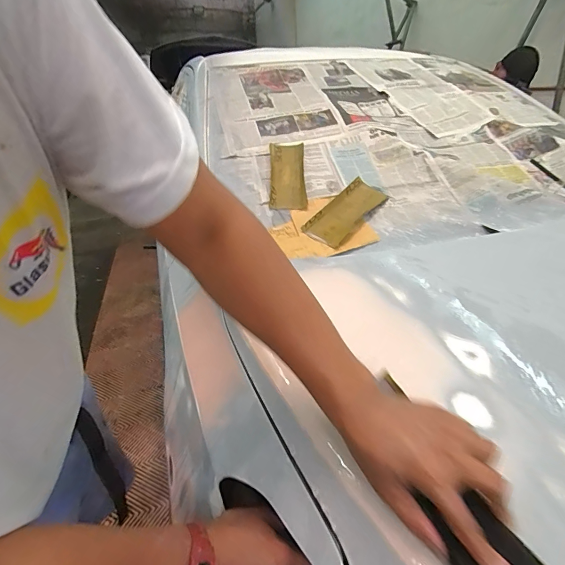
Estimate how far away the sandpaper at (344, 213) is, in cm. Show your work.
Edge pixels: (371, 186), (317, 240)
Real span ~ 17.5 cm
Span in pixels = sqrt((371 - 317)**2 + (240 - 186)**2) = 76 px
Focal length ~ 350 px
Depth = focal length * real span / span in pixels = 350 * 17.5 / 76 = 80.6 cm
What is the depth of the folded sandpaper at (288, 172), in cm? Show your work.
Edge pixels: (287, 143), (289, 210)
Real span ~ 16.6 cm
Span in pixels = sqrt((289 - 287)**2 + (210 - 143)**2) = 67 px
Depth = focal length * real span / span in pixels = 350 * 16.6 / 67 = 86.7 cm
